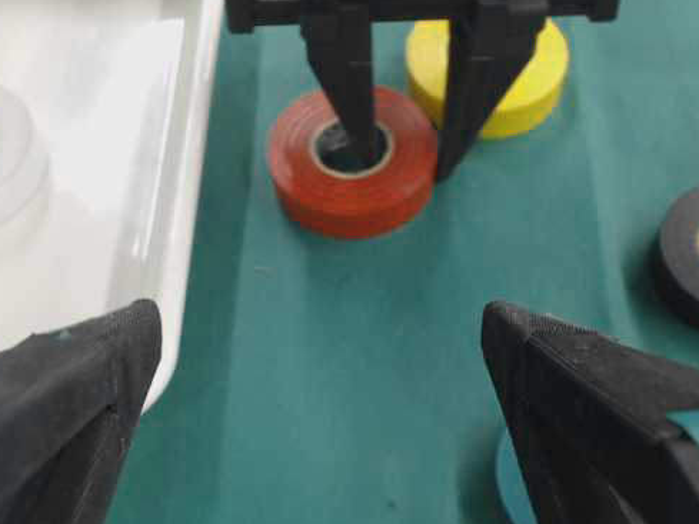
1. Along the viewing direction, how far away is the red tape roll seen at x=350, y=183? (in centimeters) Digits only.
38.8
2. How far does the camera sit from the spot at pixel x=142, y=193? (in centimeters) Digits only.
40.8
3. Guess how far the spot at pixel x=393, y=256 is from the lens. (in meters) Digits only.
0.389
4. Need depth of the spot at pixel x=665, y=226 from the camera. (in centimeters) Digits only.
37.7
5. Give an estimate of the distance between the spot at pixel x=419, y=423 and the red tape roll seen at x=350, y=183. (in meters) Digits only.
0.106
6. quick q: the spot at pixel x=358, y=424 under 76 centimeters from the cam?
Yes.
